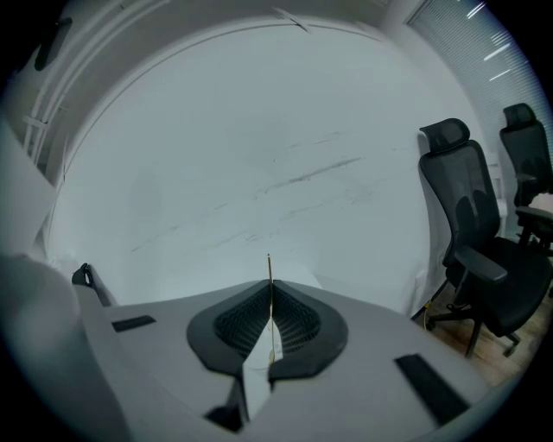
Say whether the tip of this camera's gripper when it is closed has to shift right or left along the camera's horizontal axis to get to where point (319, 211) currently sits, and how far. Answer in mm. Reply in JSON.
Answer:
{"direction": "right", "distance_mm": 152}

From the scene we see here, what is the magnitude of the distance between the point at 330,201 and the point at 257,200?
0.800 ft

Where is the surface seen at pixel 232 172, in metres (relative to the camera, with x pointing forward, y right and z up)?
(0.405, -0.142, 0.150)

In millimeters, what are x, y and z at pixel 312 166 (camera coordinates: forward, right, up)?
(416, 123, 175)

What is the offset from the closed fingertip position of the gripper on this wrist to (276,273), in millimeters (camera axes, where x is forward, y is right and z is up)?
(321, 10, -137)

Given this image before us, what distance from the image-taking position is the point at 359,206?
431 mm

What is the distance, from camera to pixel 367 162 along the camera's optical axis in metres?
0.425

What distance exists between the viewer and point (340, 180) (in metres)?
0.423

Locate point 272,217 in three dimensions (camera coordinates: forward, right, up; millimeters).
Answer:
(418, -11, -1)

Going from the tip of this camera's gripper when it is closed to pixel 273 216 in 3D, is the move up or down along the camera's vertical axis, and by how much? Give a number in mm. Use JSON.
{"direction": "up", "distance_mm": 58}

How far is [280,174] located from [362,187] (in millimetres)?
309

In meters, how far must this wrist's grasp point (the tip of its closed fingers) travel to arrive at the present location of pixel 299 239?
0.331

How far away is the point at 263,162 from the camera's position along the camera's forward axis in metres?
0.408

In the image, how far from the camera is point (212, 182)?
0.404 metres

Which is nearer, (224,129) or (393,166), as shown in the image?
(224,129)

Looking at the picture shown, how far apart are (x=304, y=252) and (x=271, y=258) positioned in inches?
4.43

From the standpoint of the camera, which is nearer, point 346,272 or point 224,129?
point 224,129

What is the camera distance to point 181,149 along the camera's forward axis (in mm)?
391

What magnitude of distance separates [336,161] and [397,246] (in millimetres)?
459

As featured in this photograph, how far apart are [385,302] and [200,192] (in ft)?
3.098

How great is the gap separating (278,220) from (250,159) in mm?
223

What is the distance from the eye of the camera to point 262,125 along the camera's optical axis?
0.401 metres

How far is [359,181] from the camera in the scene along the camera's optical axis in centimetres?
42.7

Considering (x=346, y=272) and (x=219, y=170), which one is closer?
(x=219, y=170)

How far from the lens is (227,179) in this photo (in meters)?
0.406
